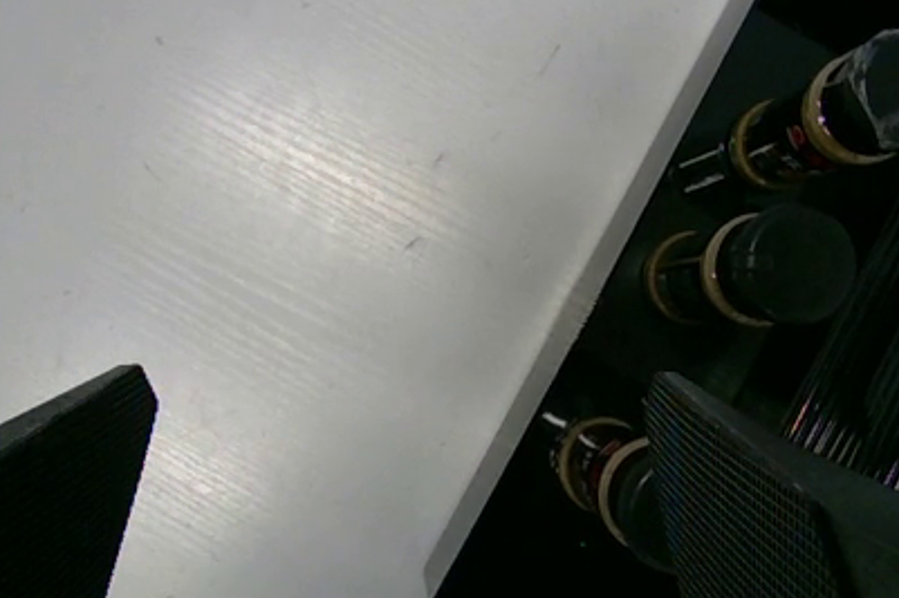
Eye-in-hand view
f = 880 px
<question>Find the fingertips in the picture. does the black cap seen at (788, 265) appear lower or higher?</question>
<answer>Higher.</answer>
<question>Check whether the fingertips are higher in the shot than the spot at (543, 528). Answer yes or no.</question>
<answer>Yes.</answer>
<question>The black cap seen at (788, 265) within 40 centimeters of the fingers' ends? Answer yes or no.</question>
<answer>Yes.</answer>
